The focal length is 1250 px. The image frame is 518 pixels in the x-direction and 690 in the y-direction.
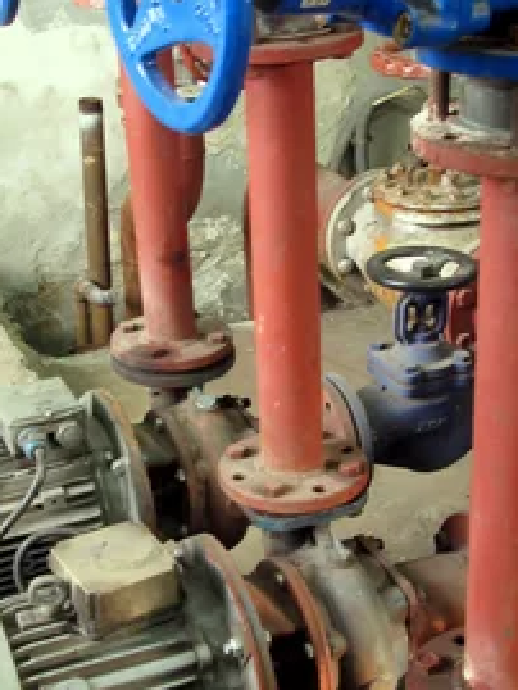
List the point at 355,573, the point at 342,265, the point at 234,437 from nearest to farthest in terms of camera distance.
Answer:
1. the point at 355,573
2. the point at 234,437
3. the point at 342,265

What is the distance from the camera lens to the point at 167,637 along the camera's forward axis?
144 cm

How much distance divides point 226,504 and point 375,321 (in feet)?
4.84

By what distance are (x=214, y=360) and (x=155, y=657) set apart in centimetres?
69

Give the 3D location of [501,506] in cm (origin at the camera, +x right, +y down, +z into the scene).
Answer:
(23, 15, 117)

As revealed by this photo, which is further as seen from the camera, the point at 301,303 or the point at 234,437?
the point at 234,437

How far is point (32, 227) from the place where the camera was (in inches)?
136

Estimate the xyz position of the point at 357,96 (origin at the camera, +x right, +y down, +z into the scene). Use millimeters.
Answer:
(286, -722, 3633)

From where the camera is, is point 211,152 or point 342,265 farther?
point 211,152

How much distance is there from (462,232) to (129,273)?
98 centimetres

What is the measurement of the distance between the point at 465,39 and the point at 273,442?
2.59 ft

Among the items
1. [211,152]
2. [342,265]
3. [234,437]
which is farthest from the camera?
[211,152]

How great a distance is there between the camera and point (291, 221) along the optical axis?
5.10 ft

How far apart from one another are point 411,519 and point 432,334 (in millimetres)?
547

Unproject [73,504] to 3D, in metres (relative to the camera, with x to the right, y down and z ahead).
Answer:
(-0.26, 0.22, 1.75)

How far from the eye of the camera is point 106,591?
1394 millimetres

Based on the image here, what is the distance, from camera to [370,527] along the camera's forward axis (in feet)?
7.69

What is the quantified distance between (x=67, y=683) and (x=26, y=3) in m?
2.29

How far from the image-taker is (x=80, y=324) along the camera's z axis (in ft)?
11.3

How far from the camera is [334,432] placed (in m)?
1.88

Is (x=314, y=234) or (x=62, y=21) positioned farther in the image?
(x=62, y=21)

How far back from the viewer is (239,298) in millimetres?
3811

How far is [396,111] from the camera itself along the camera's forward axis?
11.8 ft
